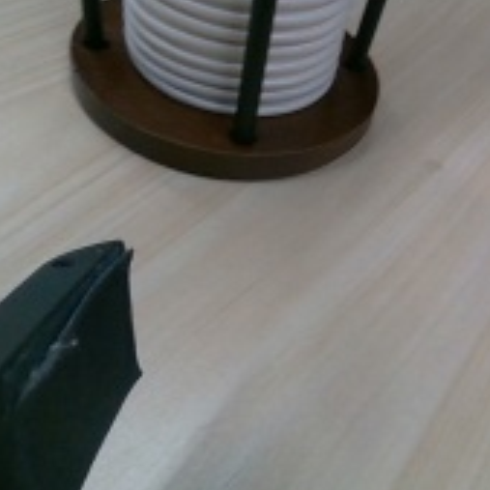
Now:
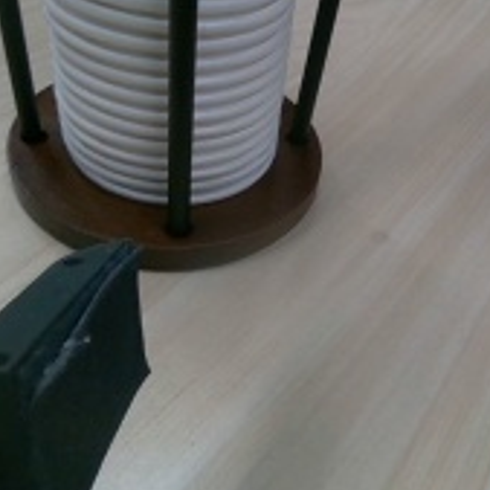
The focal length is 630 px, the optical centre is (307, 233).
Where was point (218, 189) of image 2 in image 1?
[284, 102]
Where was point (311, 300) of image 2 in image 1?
[370, 216]
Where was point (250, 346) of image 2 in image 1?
[313, 254]
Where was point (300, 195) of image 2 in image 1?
[358, 118]
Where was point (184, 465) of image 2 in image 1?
[253, 355]
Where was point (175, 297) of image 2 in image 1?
[235, 204]
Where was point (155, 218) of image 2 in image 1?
[220, 126]
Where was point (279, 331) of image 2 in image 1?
[340, 243]
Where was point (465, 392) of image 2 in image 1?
out of view
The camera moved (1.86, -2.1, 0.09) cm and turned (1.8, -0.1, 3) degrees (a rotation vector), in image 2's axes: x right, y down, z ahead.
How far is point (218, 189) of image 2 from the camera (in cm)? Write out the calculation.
Match in image 1: (284, 102)
Lens distortion: small
Corrected for the turn = (284, 102) rotated by (-1.8, 0.1, -3) degrees = (279, 124)
Disparity in y = 124 − 189 = -65 px
Pixels from centre = 124 − 233 = -109 px
Depth = (focal length × move down − pixels from centre × move ahead) ÷ disparity = (630 × (-2.1) − (-109) × 0.09) ÷ (-65) = (-1323 − (-9.81)) ÷ (-65) = -1313.19 ÷ (-65) = 20.2 cm
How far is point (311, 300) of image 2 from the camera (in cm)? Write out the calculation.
Match in image 1: (370, 216)
Lens distortion: small
Corrected for the turn = (370, 216) rotated by (-1.8, 0.1, -3) degrees = (371, 232)
Disparity in y = 232 − 300 = -68 px
Pixels from centre = 232 − 233 = -1 px
Depth = (focal length × move down − pixels from centre × move ahead) ÷ disparity = (630 × (-2.1) − (-1) × 0.09) ÷ (-68) = (-1323 − (-0.09)) ÷ (-68) = -1322.91 ÷ (-68) = 19.5 cm
